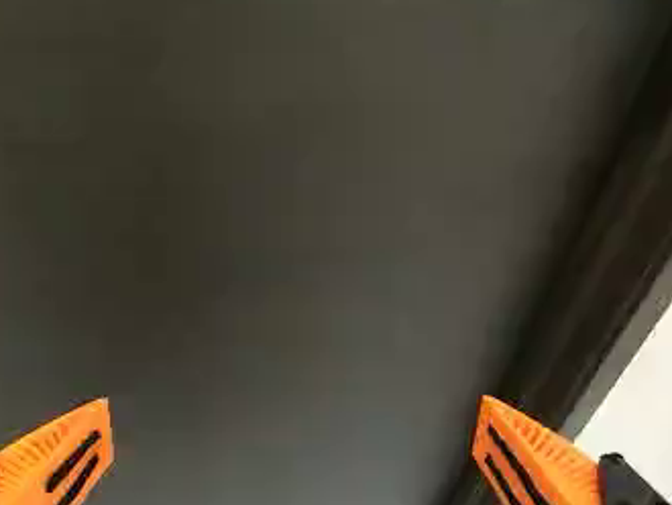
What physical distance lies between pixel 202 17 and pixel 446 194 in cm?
24.3

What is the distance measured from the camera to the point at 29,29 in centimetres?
28.5

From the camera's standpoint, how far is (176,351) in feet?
1.512

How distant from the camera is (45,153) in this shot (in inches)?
12.78

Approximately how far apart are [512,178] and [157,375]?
385mm

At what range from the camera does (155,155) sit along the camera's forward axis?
0.349 m

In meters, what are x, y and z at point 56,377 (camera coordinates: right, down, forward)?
(-0.270, 0.120, 0.433)

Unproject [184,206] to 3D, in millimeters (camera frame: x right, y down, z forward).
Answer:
(-120, -36, 378)

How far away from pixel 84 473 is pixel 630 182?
48.3 centimetres

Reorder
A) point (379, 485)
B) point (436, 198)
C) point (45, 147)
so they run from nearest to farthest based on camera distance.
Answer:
point (45, 147) < point (436, 198) < point (379, 485)

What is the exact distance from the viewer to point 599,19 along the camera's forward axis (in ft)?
1.303

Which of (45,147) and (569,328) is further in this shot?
(569,328)

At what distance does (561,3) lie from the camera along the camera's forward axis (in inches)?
14.99

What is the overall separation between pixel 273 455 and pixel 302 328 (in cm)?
21.9

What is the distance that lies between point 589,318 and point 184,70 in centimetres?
45.3

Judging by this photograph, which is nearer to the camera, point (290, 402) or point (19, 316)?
point (19, 316)

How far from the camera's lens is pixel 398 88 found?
0.377 m

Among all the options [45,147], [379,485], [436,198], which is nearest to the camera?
[45,147]

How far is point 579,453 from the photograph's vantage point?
0.145 meters

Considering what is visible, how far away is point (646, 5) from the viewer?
40.2 cm

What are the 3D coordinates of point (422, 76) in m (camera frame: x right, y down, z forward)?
(0.061, -0.127, 0.378)

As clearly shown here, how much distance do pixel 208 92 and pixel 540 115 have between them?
0.876ft
